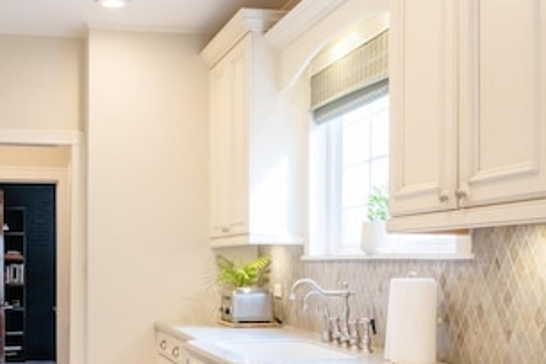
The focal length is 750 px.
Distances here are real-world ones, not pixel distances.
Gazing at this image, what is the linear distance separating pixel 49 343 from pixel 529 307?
8619 mm

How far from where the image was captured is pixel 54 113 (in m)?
4.58

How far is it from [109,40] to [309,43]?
145cm

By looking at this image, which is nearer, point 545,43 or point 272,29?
point 545,43

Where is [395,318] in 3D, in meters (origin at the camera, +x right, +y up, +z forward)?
(0.42, -0.47, 2.60)

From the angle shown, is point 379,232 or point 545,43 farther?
point 379,232

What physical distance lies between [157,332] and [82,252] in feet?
2.24

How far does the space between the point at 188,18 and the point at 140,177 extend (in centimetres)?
97

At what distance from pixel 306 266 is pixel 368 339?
3.14 ft

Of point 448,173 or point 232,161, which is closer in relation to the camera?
point 448,173

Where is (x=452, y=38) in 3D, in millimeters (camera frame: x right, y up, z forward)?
(475, 380, 2122)

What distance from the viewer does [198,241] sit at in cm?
460

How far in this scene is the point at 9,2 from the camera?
4033mm

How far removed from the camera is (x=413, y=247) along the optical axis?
116 inches

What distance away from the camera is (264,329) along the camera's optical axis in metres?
4.02

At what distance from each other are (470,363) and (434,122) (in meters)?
0.85

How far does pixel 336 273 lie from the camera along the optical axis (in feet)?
11.6

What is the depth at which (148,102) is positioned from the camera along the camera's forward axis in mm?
4548

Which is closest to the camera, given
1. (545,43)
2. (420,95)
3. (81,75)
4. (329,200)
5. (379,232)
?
(545,43)

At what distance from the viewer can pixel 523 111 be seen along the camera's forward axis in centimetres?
185

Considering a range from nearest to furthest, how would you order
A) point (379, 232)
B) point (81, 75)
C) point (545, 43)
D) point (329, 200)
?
point (545, 43), point (379, 232), point (329, 200), point (81, 75)

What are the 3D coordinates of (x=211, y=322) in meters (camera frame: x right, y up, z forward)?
(-0.37, -0.85, 4.48)

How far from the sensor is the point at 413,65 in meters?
2.32
